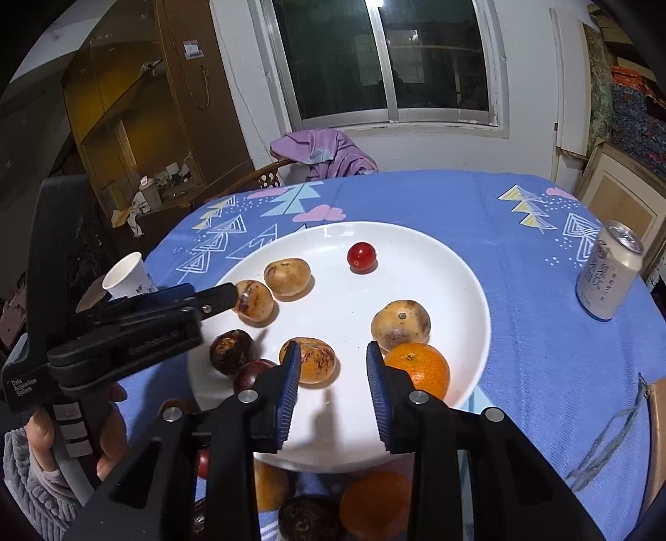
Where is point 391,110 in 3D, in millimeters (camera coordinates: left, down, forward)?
(-288, -879, 1064)

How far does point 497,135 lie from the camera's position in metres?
0.907

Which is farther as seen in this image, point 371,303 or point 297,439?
point 371,303

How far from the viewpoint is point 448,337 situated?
188mm

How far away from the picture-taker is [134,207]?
1046 mm

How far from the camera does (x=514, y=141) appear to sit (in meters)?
0.880

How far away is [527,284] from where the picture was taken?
0.219 metres

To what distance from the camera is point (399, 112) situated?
3.497 feet

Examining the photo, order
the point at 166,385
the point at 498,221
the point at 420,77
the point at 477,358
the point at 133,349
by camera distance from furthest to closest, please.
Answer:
1. the point at 420,77
2. the point at 498,221
3. the point at 166,385
4. the point at 477,358
5. the point at 133,349

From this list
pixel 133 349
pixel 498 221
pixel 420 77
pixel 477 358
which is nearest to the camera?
pixel 133 349

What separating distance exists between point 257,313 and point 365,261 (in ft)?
0.382

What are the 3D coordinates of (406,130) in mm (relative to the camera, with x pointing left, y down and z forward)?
(-347, -751, 1054)

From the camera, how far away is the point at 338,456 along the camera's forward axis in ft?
0.420

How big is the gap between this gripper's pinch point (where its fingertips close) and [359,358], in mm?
74

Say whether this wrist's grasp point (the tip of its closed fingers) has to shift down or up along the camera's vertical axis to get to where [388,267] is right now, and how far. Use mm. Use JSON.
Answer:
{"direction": "up", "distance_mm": 54}

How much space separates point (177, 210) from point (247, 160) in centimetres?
53.4

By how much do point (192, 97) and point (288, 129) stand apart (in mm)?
575

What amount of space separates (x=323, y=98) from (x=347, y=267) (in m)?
1.313

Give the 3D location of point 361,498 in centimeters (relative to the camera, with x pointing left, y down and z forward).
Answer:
(-1.4, 10.8, 9.6)

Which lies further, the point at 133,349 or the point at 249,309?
the point at 249,309

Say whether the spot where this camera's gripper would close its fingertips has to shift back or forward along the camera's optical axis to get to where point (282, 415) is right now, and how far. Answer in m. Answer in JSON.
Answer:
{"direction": "back", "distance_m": 0.056}

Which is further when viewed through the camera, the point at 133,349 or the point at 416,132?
the point at 416,132

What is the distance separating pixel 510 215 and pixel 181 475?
429 mm

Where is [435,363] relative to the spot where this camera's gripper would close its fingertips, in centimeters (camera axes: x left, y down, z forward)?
(-5.7, 0.9, 0.7)

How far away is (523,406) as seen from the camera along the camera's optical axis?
0.137 metres

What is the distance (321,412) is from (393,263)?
0.167 m

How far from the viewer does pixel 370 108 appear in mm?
1114
